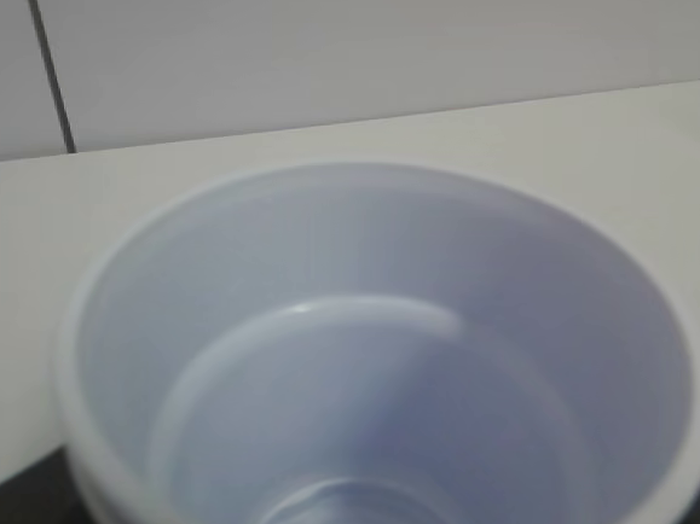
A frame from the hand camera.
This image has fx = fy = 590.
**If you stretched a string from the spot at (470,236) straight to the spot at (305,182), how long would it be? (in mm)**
approximately 28 mm

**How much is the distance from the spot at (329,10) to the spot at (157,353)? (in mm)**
approximately 253 mm

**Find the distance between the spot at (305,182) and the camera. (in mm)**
approximately 96 mm

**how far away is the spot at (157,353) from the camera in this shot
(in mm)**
approximately 83 mm

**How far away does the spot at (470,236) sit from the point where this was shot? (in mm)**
approximately 97 mm

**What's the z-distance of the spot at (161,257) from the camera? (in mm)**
approximately 83 mm

